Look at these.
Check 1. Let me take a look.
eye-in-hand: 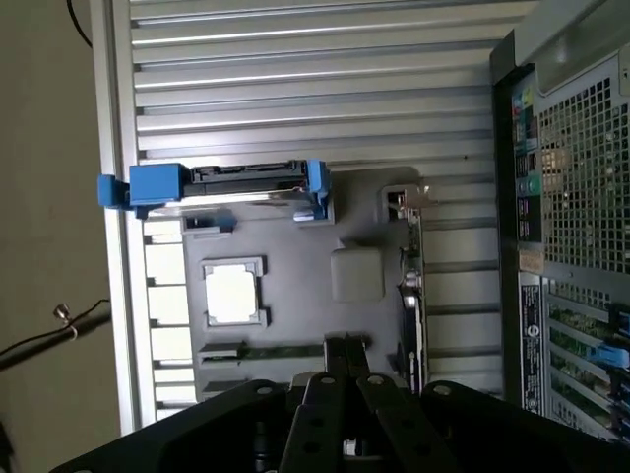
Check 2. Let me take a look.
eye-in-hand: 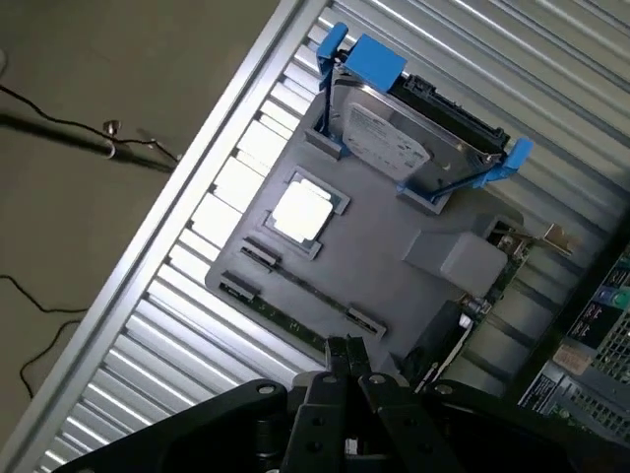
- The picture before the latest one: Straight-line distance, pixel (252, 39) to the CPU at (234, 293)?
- 9.2 inches.
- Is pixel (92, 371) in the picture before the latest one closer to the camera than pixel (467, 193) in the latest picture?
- No.
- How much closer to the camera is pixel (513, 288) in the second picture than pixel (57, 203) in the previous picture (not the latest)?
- 36.1 inches.
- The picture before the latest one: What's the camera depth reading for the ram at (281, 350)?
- 13.7 inches.
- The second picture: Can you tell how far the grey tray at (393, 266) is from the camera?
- 13.6 inches.
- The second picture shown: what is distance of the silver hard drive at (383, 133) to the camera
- 9.6 inches.
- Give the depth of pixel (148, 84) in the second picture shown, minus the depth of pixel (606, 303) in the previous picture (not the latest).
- 39.1 inches.
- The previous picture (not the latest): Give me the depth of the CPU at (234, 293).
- 13.4 inches.
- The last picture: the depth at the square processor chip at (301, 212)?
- 13.1 inches.
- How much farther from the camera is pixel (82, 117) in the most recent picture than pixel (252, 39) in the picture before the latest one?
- 35.4 inches.
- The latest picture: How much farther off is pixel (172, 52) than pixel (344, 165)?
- 34.6 inches.
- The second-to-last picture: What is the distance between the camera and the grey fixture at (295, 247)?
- 13.7 inches.
